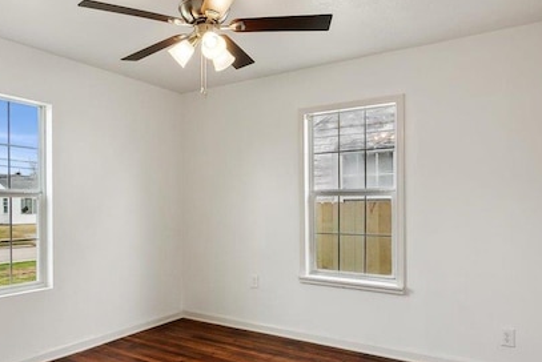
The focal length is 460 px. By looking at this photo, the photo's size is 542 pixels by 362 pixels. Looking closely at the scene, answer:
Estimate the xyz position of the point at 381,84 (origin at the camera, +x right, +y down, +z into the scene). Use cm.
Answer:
(91, -81, 405)

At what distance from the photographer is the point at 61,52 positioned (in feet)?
12.0

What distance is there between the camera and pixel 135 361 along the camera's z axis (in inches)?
142

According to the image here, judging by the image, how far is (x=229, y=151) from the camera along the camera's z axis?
15.8ft

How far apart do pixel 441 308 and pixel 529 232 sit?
0.84 m

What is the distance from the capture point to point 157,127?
4840 millimetres

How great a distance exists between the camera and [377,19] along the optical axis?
329 cm

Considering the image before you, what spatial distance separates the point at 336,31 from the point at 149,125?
2.20m

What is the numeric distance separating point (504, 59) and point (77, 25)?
3072 mm

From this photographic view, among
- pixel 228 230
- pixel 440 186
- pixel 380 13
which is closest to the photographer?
pixel 380 13

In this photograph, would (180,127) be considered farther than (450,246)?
Yes

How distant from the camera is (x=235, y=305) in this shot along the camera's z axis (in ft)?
15.5

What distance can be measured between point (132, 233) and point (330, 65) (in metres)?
2.48

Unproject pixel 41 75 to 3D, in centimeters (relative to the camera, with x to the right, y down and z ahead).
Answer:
(-189, -87, 361)

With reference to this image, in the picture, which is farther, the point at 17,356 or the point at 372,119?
the point at 372,119

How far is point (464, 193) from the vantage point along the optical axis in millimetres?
3711

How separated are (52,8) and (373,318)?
3.43 meters

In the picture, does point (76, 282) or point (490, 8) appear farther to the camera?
point (76, 282)

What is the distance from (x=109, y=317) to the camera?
4157mm

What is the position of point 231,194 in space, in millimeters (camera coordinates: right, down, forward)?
(-431, 151, 4803)

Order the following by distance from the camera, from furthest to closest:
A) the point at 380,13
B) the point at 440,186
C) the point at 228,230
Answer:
the point at 228,230 → the point at 440,186 → the point at 380,13

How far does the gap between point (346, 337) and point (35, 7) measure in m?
3.56

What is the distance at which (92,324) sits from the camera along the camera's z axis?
13.0 feet
